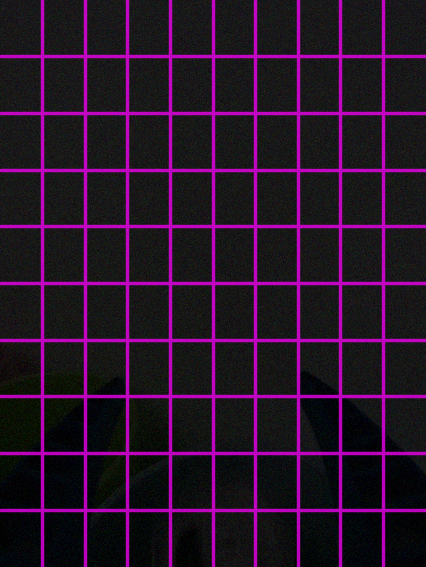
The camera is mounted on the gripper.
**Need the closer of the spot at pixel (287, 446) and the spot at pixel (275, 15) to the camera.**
spot at pixel (275, 15)

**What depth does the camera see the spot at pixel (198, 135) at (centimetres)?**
21.4

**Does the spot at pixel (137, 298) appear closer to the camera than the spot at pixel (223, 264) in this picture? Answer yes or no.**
No

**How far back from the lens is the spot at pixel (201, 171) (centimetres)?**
22.0

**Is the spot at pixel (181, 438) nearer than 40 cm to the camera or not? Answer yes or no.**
Yes

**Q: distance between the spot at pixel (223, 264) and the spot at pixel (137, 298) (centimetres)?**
8.5

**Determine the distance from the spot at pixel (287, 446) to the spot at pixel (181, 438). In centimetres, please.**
9.9

